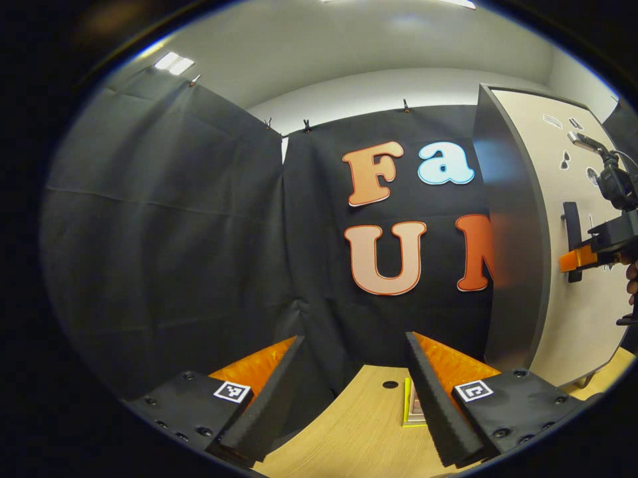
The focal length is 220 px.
Operator: Which has the larger depth value, the point at (366, 392) or the point at (448, 373)?
Robot: The point at (366, 392).
Operator: how far apart the point at (195, 305) and the point at (280, 258)
(in centimetres)
Robot: 41.4 cm.
Operator: Measure how far the point at (187, 170) and the point at (448, 373) are from each other. (in centimetres)
Robot: 75.0 cm.
Operator: Between the point at (445, 193) and the point at (280, 258), how much farther out is the latter (centimetres)?
Robot: 18.8 cm.
Operator: From the camera's point of view, is the point at (187, 170) more than 22 cm away? Reply YES or NO.
Robot: YES.
Operator: From the camera, how far is the point at (195, 305) (centimetres)?
Robot: 52.8 cm.
Operator: The point at (445, 193) from the point at (366, 392), distance (centimetres)?
Robot: 85.8 cm.
Operator: please estimate depth for the point at (357, 338)
(in centimetres)
Robot: 81.5 cm.
